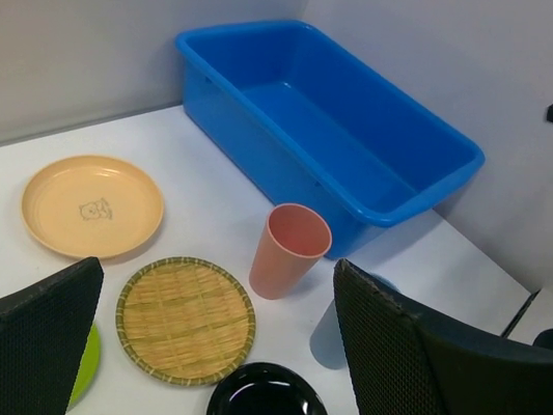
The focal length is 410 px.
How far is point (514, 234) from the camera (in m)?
0.755
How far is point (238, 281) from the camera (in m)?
0.569
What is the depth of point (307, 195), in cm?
62.2
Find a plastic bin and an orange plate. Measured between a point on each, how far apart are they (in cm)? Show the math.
Plastic bin: at (325, 135), depth ≈ 89.3 cm
Orange plate: at (97, 205), depth ≈ 61.1 cm
Offset in the image plane ≈ 43.9 cm
Depth offset = 89.3 - 61.1 = 28.2 cm
Total distance = sqrt(offset in the image plane^2 + depth offset^2) = sqrt(43.9^2 + 28.2^2) = 52.2 cm
